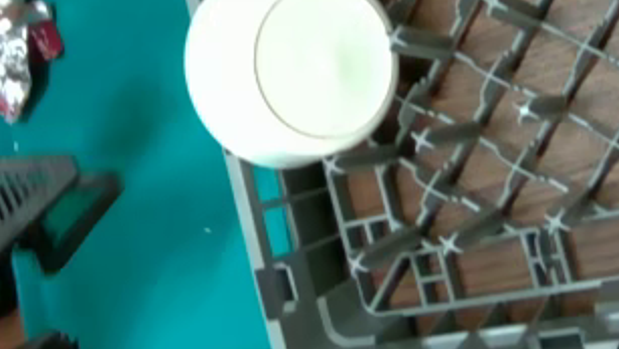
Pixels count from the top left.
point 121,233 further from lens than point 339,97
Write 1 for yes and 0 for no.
1
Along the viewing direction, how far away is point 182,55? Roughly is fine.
roughly 20 inches
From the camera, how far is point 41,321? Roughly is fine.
roughly 24 inches
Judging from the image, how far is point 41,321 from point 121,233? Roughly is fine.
roughly 5 inches
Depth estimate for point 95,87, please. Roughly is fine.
roughly 22 inches
